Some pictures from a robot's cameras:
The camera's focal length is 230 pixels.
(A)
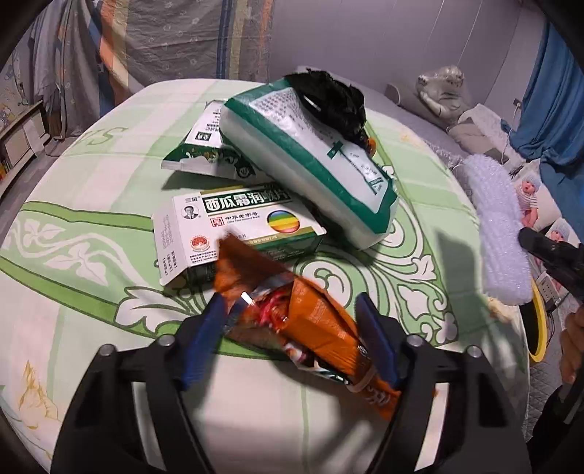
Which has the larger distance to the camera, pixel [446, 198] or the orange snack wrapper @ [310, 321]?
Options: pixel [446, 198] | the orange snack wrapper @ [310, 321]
pixel [446, 198]

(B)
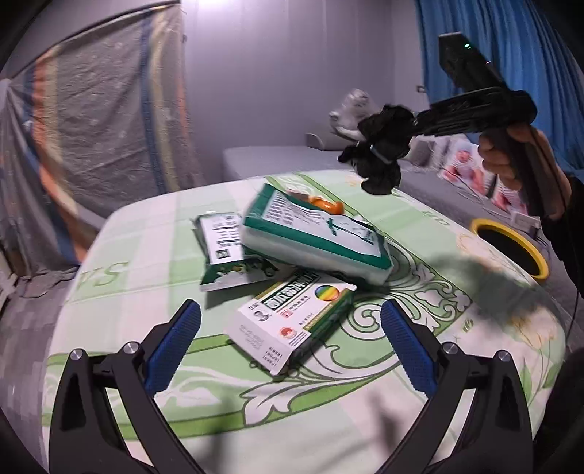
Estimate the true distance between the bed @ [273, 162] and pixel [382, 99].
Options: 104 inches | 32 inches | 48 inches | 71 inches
71 inches

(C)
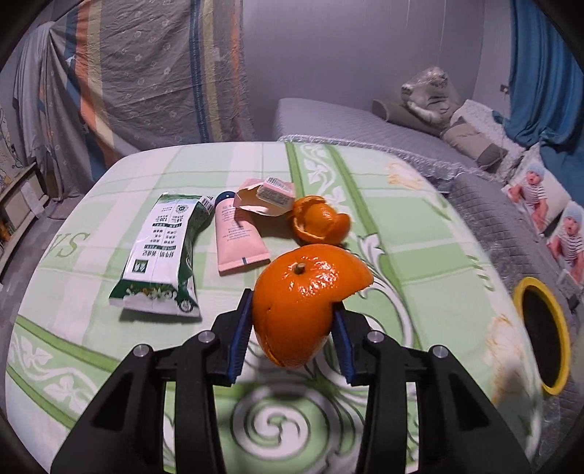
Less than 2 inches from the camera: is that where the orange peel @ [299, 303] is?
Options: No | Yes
No

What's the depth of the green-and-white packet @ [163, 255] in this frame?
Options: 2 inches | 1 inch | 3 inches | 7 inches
7 inches

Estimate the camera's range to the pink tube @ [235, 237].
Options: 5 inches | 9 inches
9 inches

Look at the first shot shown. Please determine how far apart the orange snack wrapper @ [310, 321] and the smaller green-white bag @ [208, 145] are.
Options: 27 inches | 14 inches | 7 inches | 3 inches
7 inches

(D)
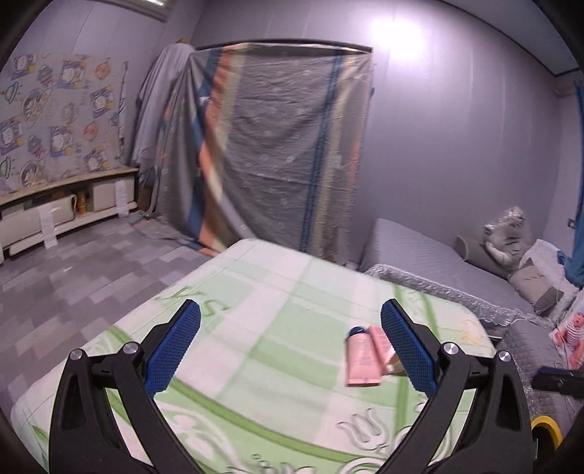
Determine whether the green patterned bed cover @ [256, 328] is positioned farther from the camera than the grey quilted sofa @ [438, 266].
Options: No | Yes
No

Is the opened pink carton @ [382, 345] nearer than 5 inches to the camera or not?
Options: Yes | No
No

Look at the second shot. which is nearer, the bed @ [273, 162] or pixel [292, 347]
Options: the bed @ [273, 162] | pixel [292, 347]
pixel [292, 347]

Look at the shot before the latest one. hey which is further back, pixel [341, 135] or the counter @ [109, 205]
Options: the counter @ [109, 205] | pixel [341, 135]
pixel [341, 135]

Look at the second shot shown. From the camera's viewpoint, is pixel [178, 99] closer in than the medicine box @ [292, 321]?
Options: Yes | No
No

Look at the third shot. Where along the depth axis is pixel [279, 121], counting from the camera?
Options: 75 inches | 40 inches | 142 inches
40 inches

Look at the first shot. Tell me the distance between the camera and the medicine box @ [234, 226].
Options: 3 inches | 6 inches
6 inches

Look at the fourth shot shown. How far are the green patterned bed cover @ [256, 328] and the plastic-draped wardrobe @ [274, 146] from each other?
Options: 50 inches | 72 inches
50 inches

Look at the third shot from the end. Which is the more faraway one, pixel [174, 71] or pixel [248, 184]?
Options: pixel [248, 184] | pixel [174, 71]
pixel [174, 71]

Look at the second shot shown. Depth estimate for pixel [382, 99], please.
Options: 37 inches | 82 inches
82 inches

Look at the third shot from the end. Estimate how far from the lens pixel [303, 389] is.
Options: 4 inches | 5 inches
5 inches

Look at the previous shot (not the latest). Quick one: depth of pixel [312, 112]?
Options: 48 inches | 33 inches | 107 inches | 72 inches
48 inches

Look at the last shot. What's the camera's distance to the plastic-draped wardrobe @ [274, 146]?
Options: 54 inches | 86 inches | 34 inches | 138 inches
54 inches

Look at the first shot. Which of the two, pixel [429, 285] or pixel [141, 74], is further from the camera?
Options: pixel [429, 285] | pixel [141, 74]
pixel [141, 74]

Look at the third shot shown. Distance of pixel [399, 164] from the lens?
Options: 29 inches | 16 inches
16 inches

